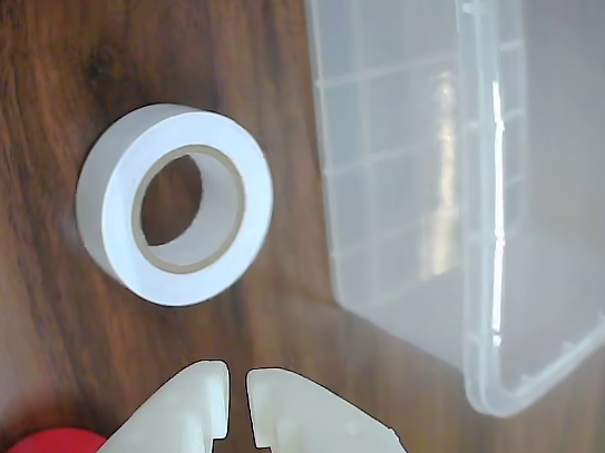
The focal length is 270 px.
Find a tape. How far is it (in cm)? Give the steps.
Location: (184, 271)
Edges: (149, 300), (196, 111)
Size in the image = sqrt((196 - 149)**2 + (300 - 111)**2) = 195 px
Real size ~ 9.9 cm
Depth = focal length * real size / size in the image = 270 * 9.9 / 195 = 13.7 cm
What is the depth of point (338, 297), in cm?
22.1
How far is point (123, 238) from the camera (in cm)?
13.1
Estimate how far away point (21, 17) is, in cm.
12.0
